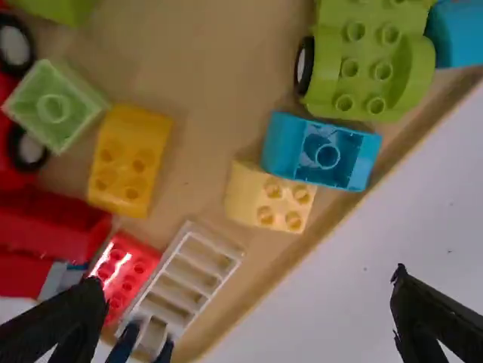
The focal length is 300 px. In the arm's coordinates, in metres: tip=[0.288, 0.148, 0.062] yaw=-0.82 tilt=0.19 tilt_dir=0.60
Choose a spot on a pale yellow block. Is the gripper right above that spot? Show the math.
Pale yellow block: pixel (273, 198)
Spot straight below the gripper: (245, 211)
Gap right in the picture ≈ 0.015 m
Gap up in the picture ≈ 0.008 m
Picture right, in the arm's axes = (cos(yaw), sin(yaw)) = (cos(-0.82), sin(-0.82)) = (0.682, -0.731)
Picture up, in the arm's axes = (-sin(yaw), cos(yaw)) = (0.731, 0.682)
Move = gap right × picture right + gap up × picture up = 0.015 × (0.682, -0.731) + 0.008 × (0.731, 0.682) = (0.016, -0.006) m
Goal = tip + move = (0.288, 0.148) + (0.016, -0.006) = (0.304, 0.142) m
Distance to move = √(0.016² + (-0.006)²) = 0.017 m
Lined up (within 0.02 m)? 0.017 < 0.02, so yes
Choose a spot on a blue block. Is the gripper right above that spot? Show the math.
Blue block: pixel (320, 150)
Spot straight below the gripper: (245, 211)
Gap right in the picture ≈ 0.040 m
Gap up in the picture ≈ 0.033 m
Picture right, in the arm's axes = (cos(yaw), sin(yaw)) = (cos(-0.82), sin(-0.82)) = (0.682, -0.731)
Picture up, in the arm's axes = (-sin(yaw), cos(yaw)) = (0.731, 0.682)
Move = gap right × picture right + gap up × picture up = 0.040 × (0.682, -0.731) + 0.033 × (0.731, 0.682) = (0.051, -0.007) m
Goal = tip + move = (0.288, 0.148) + (0.051, -0.007) = (0.339, 0.141) m
Distance to move = √(0.051² + (-0.007)²) = 0.051 m
Lined up (within 0.02 m)? 0.051 ≥ 0.02, so no
